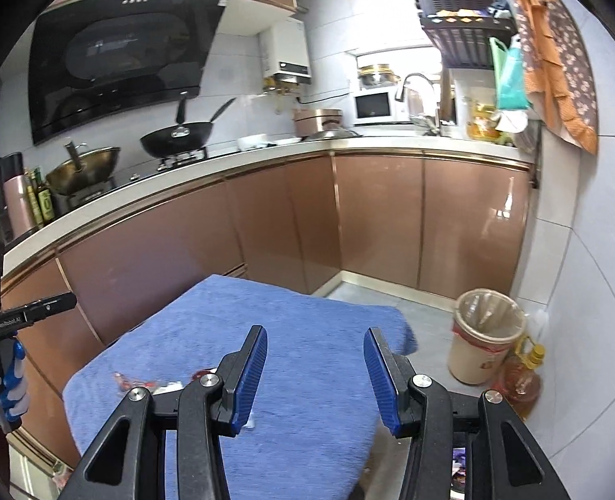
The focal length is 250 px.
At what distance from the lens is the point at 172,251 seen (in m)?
0.674

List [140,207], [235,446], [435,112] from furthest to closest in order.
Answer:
1. [435,112]
2. [140,207]
3. [235,446]

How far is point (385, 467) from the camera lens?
502 mm

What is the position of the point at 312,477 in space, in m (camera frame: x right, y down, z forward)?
(0.004, 0.277, 0.214)

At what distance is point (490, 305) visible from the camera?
0.734 metres

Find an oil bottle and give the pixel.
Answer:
[521,377]

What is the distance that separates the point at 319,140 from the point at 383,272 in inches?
28.38

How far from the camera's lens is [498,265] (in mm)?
828

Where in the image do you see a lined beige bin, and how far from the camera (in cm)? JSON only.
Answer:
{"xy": [487, 337], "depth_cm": 56.9}

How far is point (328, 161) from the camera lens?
1157mm

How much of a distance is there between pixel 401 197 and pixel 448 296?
51.3 cm

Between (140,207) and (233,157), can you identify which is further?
(233,157)

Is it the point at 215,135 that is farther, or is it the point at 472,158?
the point at 215,135

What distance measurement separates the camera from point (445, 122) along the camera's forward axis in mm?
1169

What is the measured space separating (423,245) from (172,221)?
3.251 feet

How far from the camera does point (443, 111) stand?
1.130m

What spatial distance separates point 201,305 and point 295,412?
401 mm

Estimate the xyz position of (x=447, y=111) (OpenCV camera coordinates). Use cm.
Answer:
(79.5, -82.4, 113.0)

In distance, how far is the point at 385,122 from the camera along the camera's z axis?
138.7 centimetres
